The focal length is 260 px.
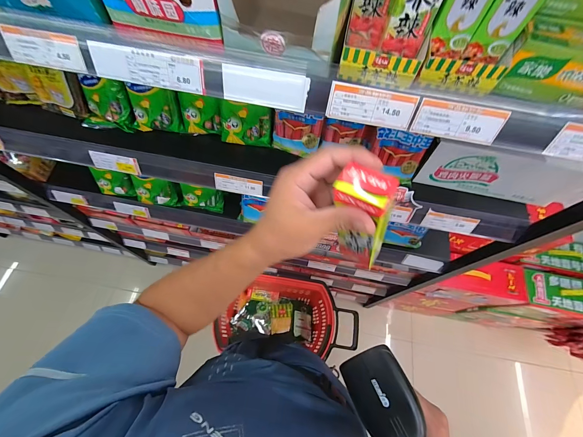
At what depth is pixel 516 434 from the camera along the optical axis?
1.180 metres

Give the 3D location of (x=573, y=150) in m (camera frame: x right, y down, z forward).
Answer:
(0.320, -0.077, 0.296)

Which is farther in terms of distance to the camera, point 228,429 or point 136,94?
point 136,94

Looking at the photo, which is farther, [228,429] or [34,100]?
[34,100]

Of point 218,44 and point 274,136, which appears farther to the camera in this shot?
point 274,136

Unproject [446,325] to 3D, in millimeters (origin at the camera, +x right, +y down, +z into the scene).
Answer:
(799, 553, 1344)

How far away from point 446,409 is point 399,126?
1.576 metres

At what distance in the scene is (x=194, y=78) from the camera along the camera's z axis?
30.9 cm

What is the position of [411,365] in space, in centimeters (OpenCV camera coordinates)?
(57.8, 70.8, 125.6)

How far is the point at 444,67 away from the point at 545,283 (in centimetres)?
96.5

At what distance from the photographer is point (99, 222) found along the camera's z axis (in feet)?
2.974

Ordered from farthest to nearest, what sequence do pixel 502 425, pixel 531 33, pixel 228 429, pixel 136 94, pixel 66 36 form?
pixel 502 425
pixel 136 94
pixel 66 36
pixel 531 33
pixel 228 429

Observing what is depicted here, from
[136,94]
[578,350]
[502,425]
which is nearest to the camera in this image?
[136,94]

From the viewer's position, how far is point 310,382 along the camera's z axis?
0.377m

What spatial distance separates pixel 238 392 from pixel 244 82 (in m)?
0.342

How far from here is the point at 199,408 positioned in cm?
21.7

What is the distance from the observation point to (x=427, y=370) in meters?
1.255

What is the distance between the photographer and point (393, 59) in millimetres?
268

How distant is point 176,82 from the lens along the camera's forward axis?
31.6 cm

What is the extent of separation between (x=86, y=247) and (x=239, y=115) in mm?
1247

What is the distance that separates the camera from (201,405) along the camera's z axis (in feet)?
0.726

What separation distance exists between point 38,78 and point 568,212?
95.4cm

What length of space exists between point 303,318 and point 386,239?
2.109ft
